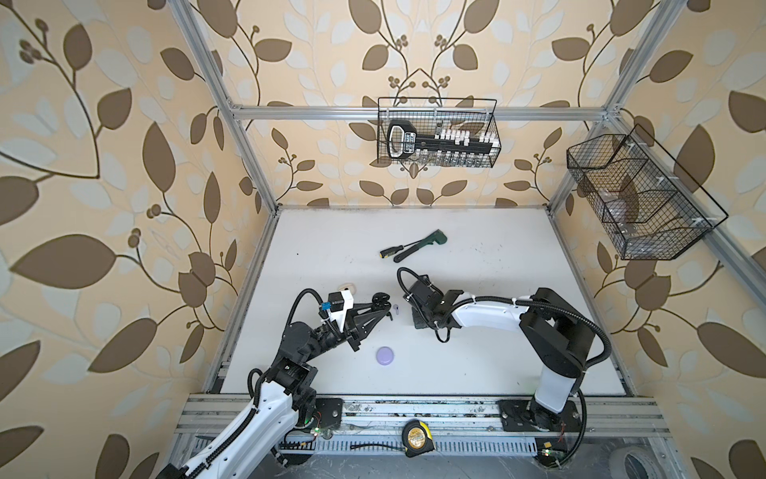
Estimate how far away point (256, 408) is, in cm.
53.3
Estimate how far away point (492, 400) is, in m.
0.778
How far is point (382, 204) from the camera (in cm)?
125.2
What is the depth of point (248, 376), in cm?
72.4
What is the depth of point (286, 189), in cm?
120.1
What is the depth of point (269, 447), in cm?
58.5
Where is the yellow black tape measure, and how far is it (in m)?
(417, 435), 0.695 m
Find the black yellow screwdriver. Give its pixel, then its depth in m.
(385, 252), 1.052 m
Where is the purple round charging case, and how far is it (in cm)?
(385, 355), 84.7 cm
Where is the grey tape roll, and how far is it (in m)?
(628, 462), 0.691 m
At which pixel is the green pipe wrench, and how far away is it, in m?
(438, 237), 1.109 m
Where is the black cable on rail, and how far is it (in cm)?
(352, 446), 71.0 cm
